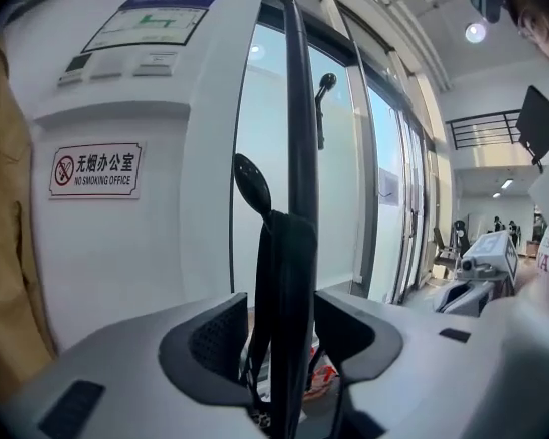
Input: What's the length of the vector from the rounded hook near (251, 181) to the surface at (398, 216)?
Output: roughly 170.9 cm
Input: What's the length of the vector from the surface at (259, 135) to the pole near (302, 115)?
Output: roughly 65.1 cm
Input: What's the length of the vector from the surface at (158, 275) to the surface at (218, 244)?
Output: roughly 14.9 cm
Input: What's the length of the vector from the surface at (407, 181) to the surface at (240, 252)?
Output: roughly 176.9 cm
Input: Tell me how much more distant the surface at (398, 216) is than the rounded hook near (251, 181).
Output: roughly 115.8 cm
